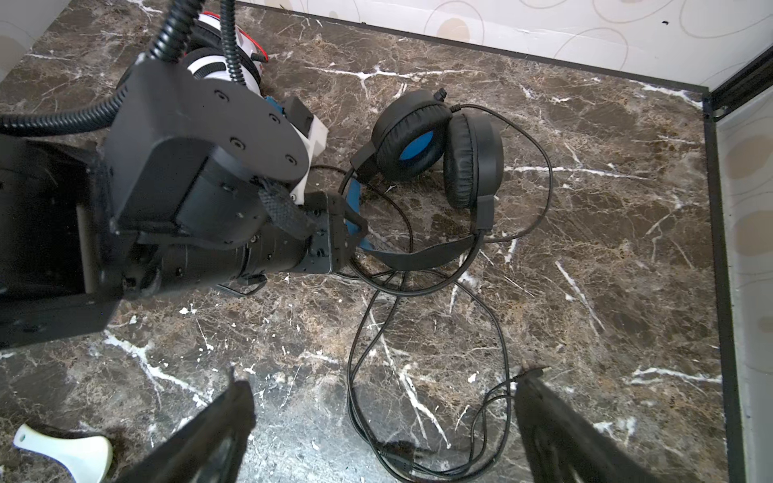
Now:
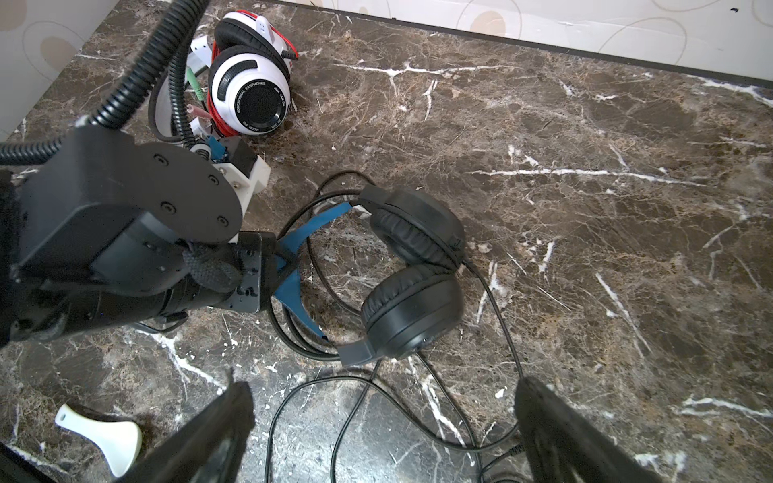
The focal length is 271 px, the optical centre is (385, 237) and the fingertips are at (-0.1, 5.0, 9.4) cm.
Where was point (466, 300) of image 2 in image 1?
[439, 292]
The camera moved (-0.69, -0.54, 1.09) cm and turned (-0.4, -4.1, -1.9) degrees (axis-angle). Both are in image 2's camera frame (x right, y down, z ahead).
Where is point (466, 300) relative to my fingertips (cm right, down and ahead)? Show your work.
In image 1: (439, 292)
Lens distortion: small, but non-square pixels can throw off triangulation
Estimated depth: about 31.0 cm
Right of the camera: about 9.1 cm
Down from the camera: about 6.6 cm
From the fingertips = (right, down, depth) - fingertips = (9.1, 6.6, 31.0) - (-0.1, 5.0, 9.4) = (9.2, 1.6, 21.6) cm
Is that point where the fingertips would close? no
